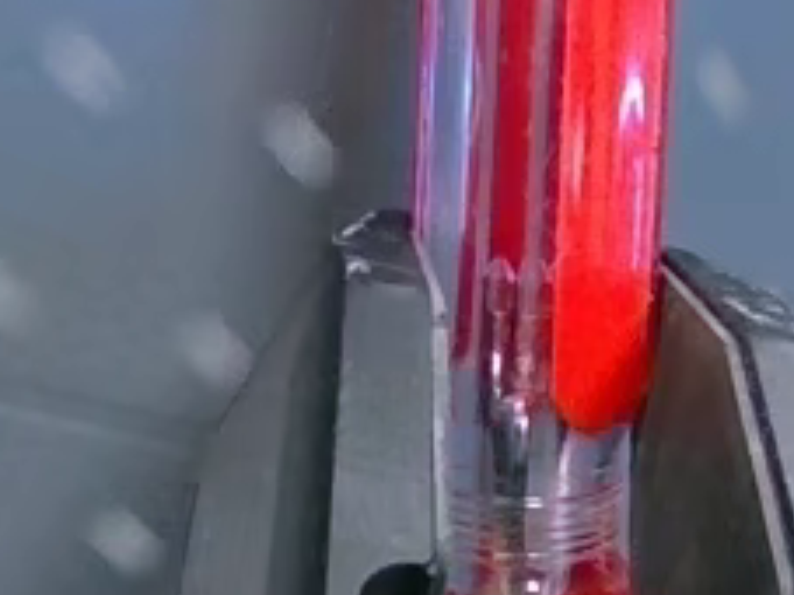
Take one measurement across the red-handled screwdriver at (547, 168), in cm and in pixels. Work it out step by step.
Physical size ≈ 2.0 cm
Edge pixels: (418, 163), (663, 174)
Size in the image = sqrt((663 - 418)^2 + (174 - 163)^2) = 245 px
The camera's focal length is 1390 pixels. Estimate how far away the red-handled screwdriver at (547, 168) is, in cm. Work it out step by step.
Distance = focal length * physical size / size in the image = 1390 * 2.0 / 245 = 11.3 cm
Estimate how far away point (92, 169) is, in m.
0.135
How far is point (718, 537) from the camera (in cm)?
9.2
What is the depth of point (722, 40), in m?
0.161
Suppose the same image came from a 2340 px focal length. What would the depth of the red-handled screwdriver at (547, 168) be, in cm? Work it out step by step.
Distance = focal length * physical size / size in the image = 2340 * 2.0 / 245 = 19.1 cm
